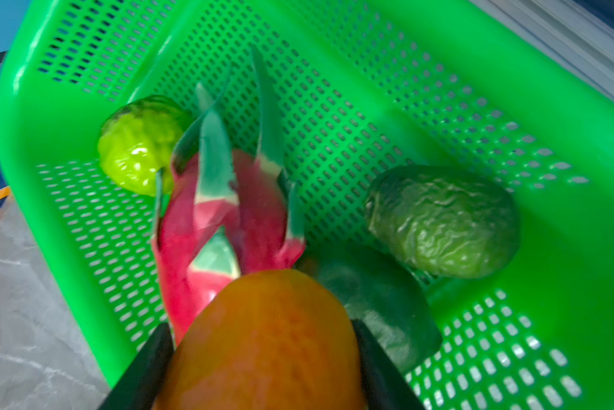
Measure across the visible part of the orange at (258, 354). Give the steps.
Actual size ≈ 5.0 cm
Edges: (174, 354), (359, 354)
Size in the image = 359 − 174 = 185 px
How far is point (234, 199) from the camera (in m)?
0.158
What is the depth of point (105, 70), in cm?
27.3
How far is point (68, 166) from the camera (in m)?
0.257
